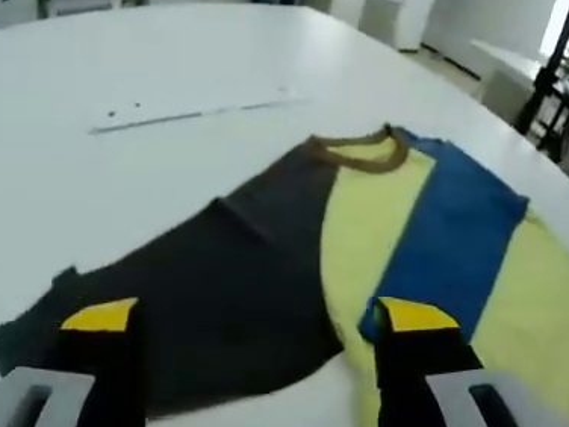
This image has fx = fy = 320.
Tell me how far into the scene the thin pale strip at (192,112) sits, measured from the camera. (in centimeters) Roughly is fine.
Roughly 33 cm
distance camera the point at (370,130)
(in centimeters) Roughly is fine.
Roughly 38 cm
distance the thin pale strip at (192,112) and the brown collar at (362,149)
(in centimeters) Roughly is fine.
Roughly 19 cm
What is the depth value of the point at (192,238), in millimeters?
Roughly 221 mm
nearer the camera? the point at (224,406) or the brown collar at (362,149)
The point at (224,406)
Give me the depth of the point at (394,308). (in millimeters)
Roughly 105 mm
